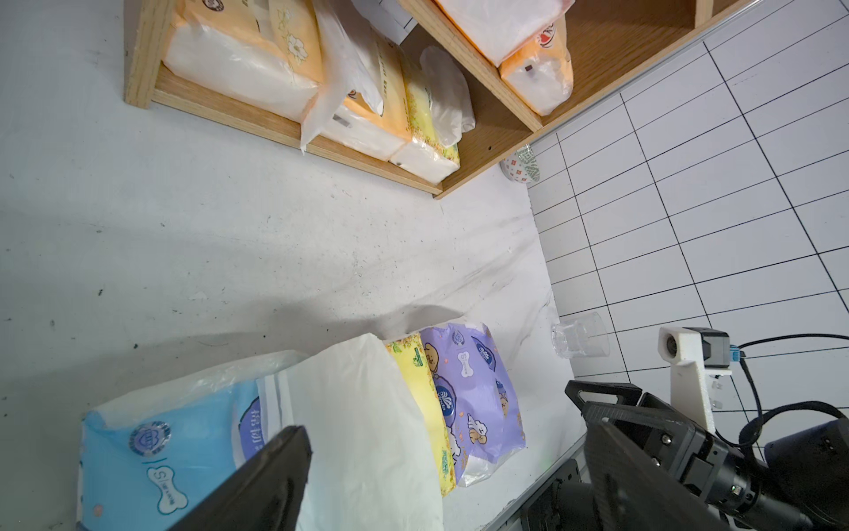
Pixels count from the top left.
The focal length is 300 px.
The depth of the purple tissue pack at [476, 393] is 28 cm.
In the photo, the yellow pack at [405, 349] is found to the left of the gripper.
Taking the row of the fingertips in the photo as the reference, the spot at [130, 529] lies below it.
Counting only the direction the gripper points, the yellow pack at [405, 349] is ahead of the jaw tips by 13 cm.
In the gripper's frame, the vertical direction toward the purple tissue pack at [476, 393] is down.
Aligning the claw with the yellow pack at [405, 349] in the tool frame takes 2 cm to the left and 8 cm down.
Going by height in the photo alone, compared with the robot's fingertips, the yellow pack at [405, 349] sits higher.
